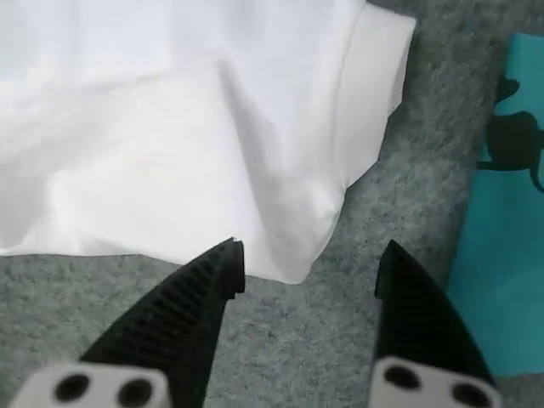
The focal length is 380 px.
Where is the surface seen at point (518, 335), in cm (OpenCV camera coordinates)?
(10.4, 5.6, 16.0)

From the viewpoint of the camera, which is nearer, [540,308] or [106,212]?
[540,308]

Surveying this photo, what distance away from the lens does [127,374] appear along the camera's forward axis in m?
0.075

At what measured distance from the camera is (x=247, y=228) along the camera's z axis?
182 mm

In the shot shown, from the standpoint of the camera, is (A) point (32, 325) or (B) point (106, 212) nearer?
(B) point (106, 212)

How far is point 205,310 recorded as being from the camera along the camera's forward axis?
0.099 metres

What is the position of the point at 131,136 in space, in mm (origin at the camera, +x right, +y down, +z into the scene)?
(-58, -27, 165)

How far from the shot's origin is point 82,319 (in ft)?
0.701

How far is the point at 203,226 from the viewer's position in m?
0.183

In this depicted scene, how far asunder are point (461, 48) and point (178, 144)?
117 millimetres

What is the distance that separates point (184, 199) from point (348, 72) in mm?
90

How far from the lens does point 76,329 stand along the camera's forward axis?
8.56 inches

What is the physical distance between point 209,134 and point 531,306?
14.8cm

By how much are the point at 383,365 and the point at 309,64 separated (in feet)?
0.368

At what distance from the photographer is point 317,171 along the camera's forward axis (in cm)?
16.8

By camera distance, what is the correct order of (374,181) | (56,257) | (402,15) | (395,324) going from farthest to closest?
(56,257) > (374,181) > (402,15) > (395,324)

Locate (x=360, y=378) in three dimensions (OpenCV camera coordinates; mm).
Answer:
(54, 103, 223)

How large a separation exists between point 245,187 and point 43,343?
157 millimetres

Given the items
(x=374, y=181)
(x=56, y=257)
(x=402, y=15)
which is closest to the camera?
(x=402, y=15)

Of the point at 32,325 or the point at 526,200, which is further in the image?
the point at 32,325

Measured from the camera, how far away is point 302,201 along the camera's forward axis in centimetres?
17.4

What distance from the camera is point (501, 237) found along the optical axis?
0.153 metres
